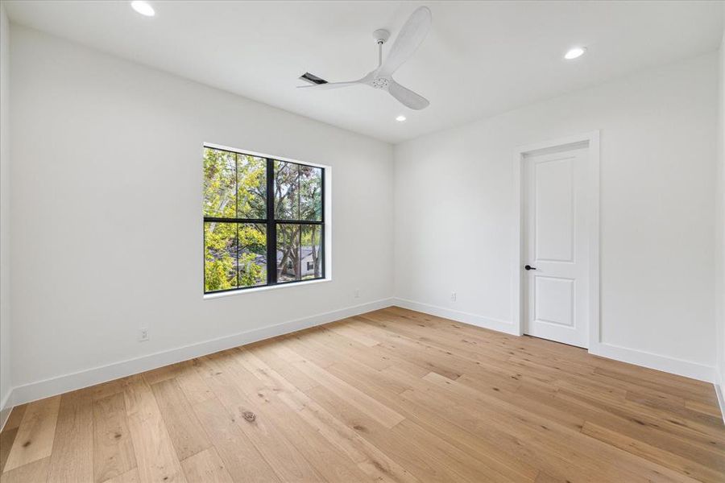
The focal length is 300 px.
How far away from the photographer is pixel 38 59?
2.26 metres

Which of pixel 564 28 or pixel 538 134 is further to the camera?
pixel 538 134

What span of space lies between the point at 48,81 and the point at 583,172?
16.2 ft

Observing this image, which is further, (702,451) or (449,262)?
(449,262)

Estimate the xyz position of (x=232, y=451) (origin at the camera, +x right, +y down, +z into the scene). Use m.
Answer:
(-0.76, 1.22, 1.74)

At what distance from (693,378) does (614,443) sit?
153cm

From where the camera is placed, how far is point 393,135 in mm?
4672

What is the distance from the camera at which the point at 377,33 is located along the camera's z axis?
7.30ft

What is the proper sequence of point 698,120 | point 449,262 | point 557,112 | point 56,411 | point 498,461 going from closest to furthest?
point 498,461, point 56,411, point 698,120, point 557,112, point 449,262

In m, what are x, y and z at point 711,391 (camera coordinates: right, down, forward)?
(2.78, 1.20, 2.38)

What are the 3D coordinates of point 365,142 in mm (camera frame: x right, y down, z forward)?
(44, -1546, 4684)

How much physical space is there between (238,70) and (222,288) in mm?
2246

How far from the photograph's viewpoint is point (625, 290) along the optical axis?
115 inches

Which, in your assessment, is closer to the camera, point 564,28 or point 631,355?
point 564,28

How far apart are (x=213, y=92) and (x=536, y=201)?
3.84m

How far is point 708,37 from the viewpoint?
2.33 meters

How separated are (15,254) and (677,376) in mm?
5420

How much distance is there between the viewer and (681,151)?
2.65 meters

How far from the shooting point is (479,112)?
12.3 ft

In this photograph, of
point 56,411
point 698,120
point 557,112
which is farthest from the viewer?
point 557,112

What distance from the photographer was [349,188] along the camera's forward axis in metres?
4.46

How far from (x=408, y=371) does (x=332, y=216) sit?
230cm

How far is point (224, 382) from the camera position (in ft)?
8.27
